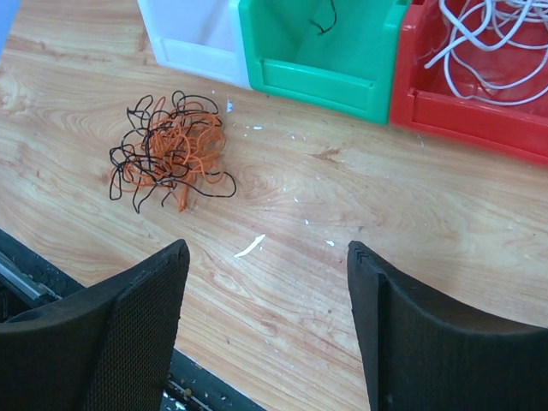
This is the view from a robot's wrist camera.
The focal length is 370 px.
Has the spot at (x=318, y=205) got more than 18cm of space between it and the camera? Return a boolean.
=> true
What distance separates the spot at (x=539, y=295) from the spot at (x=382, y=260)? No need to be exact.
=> 16cm
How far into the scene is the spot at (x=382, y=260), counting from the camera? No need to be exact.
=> 12cm
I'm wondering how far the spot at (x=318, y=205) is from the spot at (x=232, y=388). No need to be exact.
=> 17cm
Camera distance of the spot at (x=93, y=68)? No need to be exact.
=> 47cm
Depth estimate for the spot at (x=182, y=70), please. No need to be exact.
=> 35cm
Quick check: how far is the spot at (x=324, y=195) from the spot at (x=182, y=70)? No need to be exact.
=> 19cm
